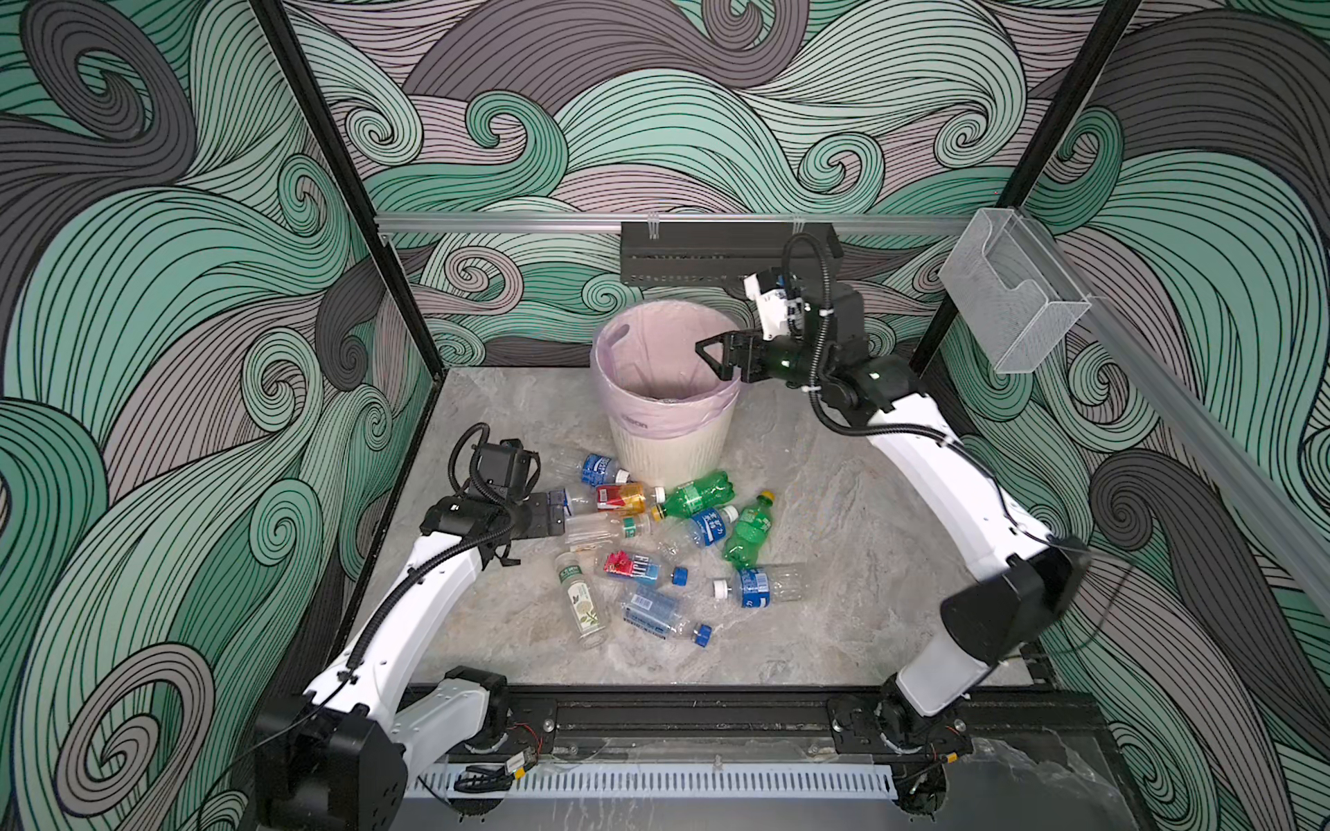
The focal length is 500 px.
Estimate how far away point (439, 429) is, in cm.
112.5
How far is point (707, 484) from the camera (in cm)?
95.4
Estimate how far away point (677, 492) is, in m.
0.966
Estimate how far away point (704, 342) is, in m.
0.700
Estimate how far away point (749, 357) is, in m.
0.645
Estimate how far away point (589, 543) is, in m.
0.897
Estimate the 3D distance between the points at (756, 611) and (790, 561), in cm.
11.9
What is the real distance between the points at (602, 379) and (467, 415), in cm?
47.7
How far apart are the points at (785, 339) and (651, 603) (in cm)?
47.0
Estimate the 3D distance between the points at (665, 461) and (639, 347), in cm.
23.5
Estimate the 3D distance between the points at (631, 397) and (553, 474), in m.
0.319
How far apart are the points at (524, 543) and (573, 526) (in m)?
0.093
